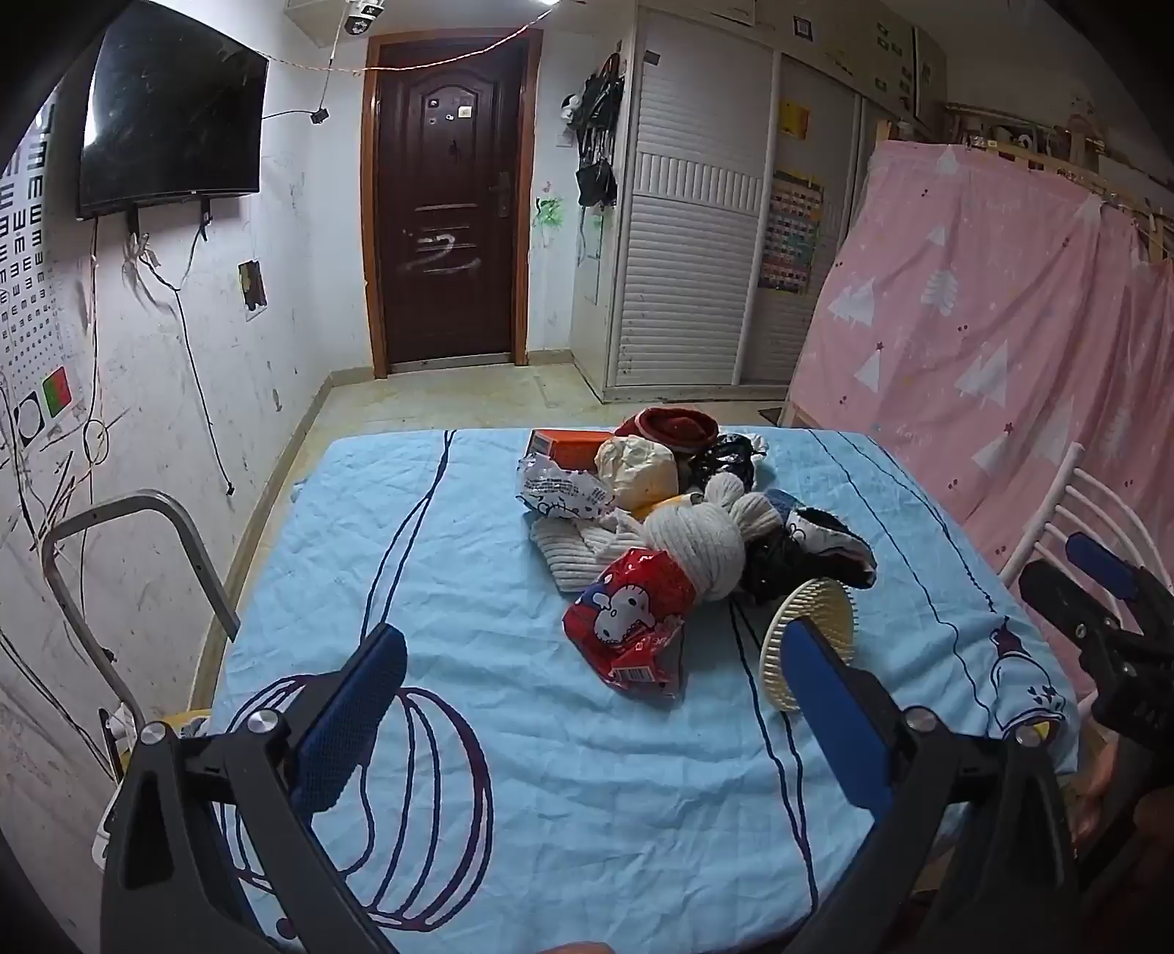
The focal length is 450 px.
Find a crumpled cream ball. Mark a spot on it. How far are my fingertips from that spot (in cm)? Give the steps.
Where the fingertips would meet: pixel (588, 617), depth ≈ 13.1 cm
Crumpled cream ball: pixel (639, 470), depth ≈ 27.8 cm
Ahead = object depth − fingertip depth = 27.8 − 13.1 = 14.7 cm
Right of the fingertips ≈ 3.1 cm
Down from the fingertips ≈ -5.3 cm
Distance = √(ahead² + right² + down²) = √(14.7² + 3.1² + (-5.3)²) = 15.9 cm
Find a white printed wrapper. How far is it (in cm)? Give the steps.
Position in the image: (562, 492)
Edge pixels: (554, 517), (573, 470)
Apparent size = √((573 − 554)² + (517 − 470)²) = 51 px
True size ≈ 3.1 cm
Depth = focal length × true size ÷ apparent size = 450 × 3.1 ÷ 51 = 27.4 cm
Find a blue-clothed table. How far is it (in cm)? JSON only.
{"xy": [456, 793], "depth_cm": 15.5}
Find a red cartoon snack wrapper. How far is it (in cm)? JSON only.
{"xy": [632, 624], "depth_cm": 20.7}
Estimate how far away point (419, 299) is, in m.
2.206
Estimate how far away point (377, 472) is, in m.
0.333
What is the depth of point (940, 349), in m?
1.103
